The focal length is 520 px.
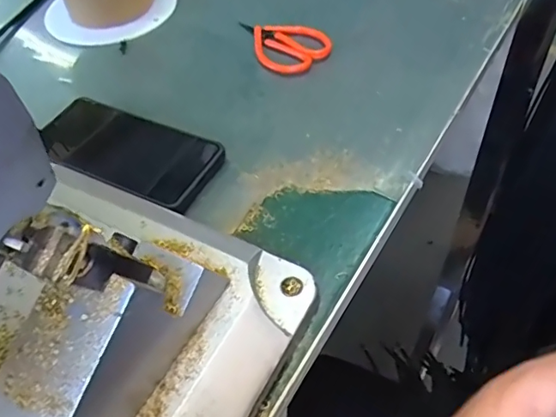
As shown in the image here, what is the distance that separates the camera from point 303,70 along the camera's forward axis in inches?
20.22

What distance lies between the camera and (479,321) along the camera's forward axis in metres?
0.876

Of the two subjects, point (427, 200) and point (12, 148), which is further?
point (427, 200)

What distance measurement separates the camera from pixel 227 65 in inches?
20.67

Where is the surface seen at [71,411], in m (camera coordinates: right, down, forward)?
(-0.089, 0.087, 0.226)

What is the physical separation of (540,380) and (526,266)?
0.554m

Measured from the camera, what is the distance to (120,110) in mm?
479

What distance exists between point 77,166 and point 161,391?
216 mm

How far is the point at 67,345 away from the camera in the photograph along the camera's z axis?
235mm

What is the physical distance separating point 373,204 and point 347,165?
0.047m

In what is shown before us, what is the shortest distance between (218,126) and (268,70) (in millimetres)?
94

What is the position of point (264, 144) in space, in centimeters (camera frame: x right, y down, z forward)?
(-1.1, -5.5, 44.7)

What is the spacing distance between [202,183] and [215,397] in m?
0.179

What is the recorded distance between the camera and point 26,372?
23.5 centimetres

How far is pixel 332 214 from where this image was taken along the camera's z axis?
0.395 metres

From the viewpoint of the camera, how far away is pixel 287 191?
413 millimetres

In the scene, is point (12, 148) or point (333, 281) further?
point (333, 281)

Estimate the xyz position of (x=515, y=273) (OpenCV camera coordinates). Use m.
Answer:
(0.363, 0.099, 0.802)

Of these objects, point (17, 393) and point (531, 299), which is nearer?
point (17, 393)

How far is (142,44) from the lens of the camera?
566mm

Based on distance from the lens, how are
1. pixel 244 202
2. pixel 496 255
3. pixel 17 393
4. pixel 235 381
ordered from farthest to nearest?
pixel 496 255, pixel 244 202, pixel 235 381, pixel 17 393

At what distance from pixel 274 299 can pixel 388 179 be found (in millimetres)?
143

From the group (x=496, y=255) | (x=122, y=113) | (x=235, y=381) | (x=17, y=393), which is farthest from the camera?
(x=496, y=255)
